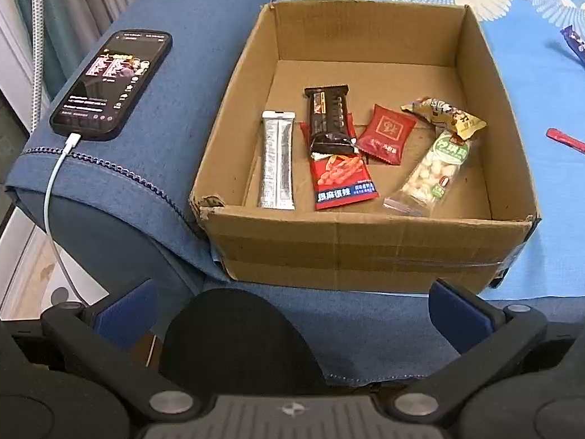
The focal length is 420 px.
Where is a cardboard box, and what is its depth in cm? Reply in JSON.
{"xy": [397, 54], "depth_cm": 57.5}
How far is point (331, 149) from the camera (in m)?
0.475
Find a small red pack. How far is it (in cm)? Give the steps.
Location: (388, 130)
Endpoints: (366, 127), (405, 142)
Span in pixels = √((405 - 366)² + (142 - 127)²) = 42 px
True span ≈ 4.9 cm
Depth = focal length × true span / span in pixels = 420 × 4.9 / 42 = 49.0 cm
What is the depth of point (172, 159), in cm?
37.8
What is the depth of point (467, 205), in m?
0.420
